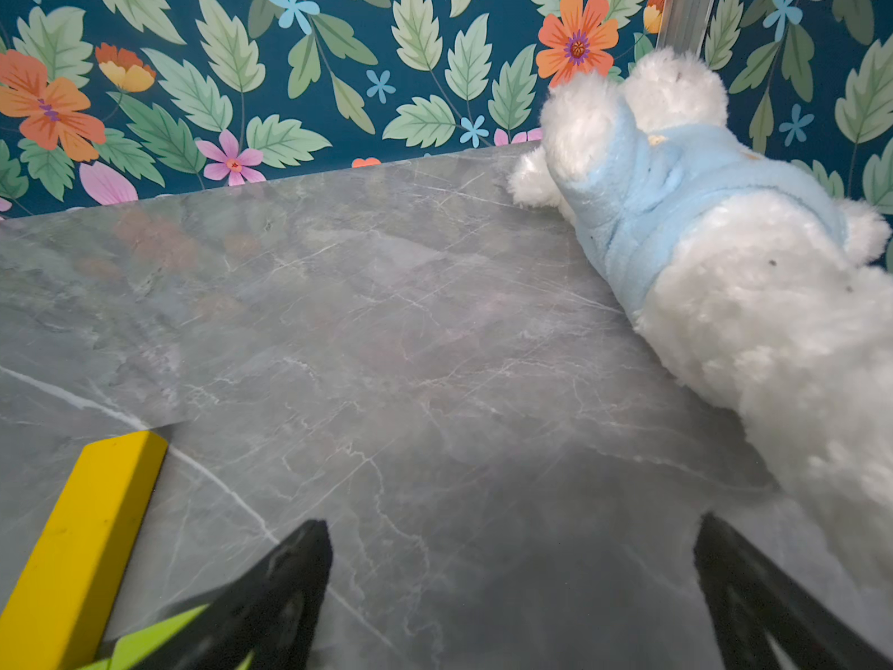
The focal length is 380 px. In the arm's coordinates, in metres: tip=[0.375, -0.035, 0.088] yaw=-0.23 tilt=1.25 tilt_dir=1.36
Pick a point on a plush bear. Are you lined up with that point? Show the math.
Plush bear: pixel (867, 379)
Where the gripper would land if it went straight down: (509, 610)
Gap right in the image ~ 0.098 m
Gap up in the image ~ 0.031 m
Image right, in the arm's axes = (cos(yaw), sin(yaw)) = (cos(-0.23), sin(-0.23)) = (0.974, -0.228)
Image up, in the arm's axes = (-sin(yaw), cos(yaw)) = (0.228, 0.974)
Move = gap right * image right + gap up * image up = 0.098 * (0.974, -0.228) + 0.031 * (0.228, 0.974) = (0.103, 0.008) m
Goal = tip + move = (0.375, -0.035) + (0.103, 0.008) = (0.478, -0.027) m
Length of the move = sqrt(0.103**2 + 0.008**2) = 0.103 m
Lined up (within 0.02 m)? 0.103 >= 0.02, so no
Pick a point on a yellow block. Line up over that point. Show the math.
Yellow block: pixel (50, 629)
Where the gripper would land if it went straight down: (509, 610)
Gap right in the image ~ -0.168 m
Gap up in the image ~ -0.007 m
Image right, in the arm's axes = (cos(yaw), sin(yaw)) = (cos(-0.23), sin(-0.23)) = (0.974, -0.228)
Image up, in the arm's axes = (-sin(yaw), cos(yaw)) = (0.228, 0.974)
Move = gap right * image right + gap up * image up = -0.168 * (0.974, -0.228) + (-0.007) * (0.228, 0.974) = (-0.165, 0.031) m
Goal = tip + move = (0.375, -0.035) + (-0.165, 0.031) = (0.210, -0.004) m
Length of the move = sqrt((-0.165)**2 + 0.031**2) = 0.168 m
Lined up already (within 0.02 m)? 0.168 >= 0.02, so no
